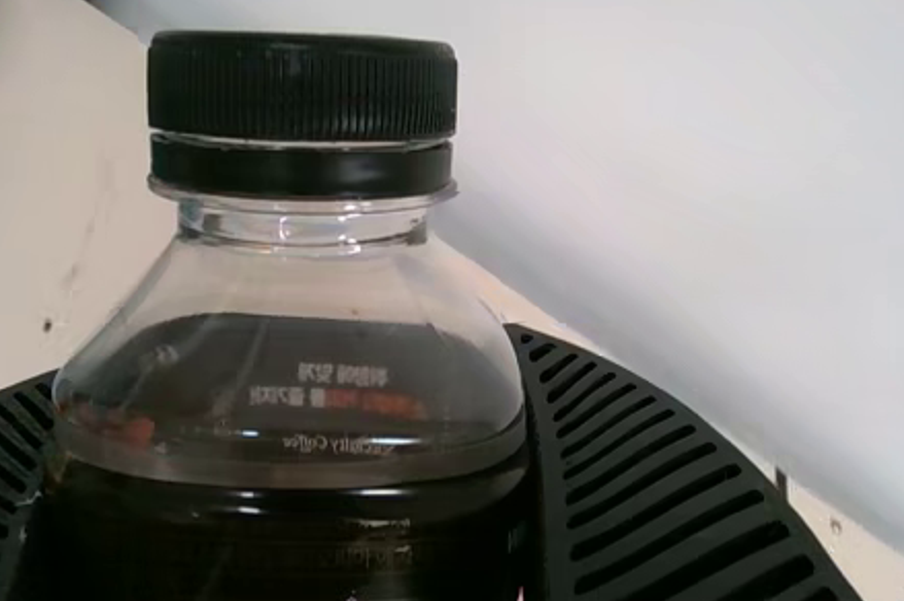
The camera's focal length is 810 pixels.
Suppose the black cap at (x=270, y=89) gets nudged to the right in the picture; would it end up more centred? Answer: yes
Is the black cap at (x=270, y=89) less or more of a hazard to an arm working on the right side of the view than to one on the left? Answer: less
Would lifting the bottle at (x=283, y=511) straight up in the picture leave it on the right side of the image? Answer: no
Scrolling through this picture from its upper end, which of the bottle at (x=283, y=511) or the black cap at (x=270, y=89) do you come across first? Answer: the black cap
